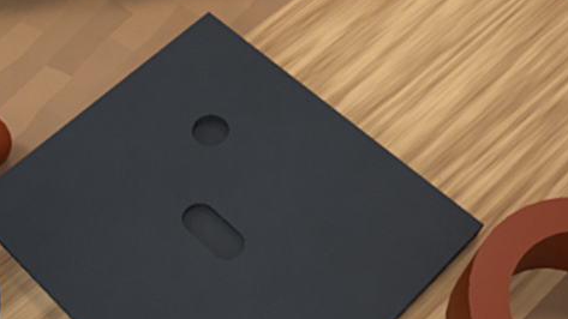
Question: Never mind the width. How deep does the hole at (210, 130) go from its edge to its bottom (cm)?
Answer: approx. 0.7 cm

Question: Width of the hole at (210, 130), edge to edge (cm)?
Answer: approx. 2.1 cm

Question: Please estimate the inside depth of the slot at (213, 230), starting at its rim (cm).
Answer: approx. 0.5 cm

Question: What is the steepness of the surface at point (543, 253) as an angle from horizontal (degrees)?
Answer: approx. 90 deg

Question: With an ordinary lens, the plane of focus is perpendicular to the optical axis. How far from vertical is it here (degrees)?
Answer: approx. 60 deg

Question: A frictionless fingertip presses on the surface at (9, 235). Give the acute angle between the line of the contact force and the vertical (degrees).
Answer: approx. 0 deg

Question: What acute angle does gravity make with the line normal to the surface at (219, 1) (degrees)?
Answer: approx. 0 deg

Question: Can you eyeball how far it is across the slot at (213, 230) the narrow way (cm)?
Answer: approx. 1.8 cm

